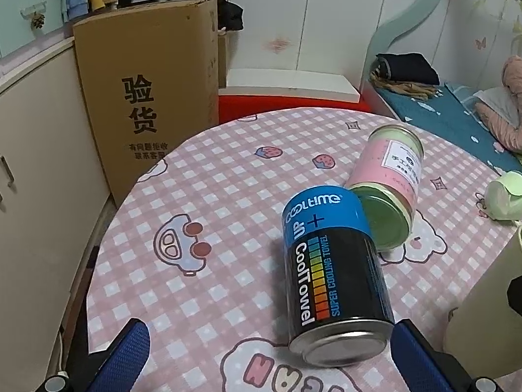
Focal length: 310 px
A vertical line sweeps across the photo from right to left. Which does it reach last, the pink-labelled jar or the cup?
The pink-labelled jar.
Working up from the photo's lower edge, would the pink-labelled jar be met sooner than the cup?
No.
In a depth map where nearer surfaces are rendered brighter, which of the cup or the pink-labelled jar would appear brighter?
The cup.
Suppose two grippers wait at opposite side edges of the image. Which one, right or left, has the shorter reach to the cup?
Right.
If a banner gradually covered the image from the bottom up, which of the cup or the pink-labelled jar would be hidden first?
The cup.
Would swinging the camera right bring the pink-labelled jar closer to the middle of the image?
Yes.
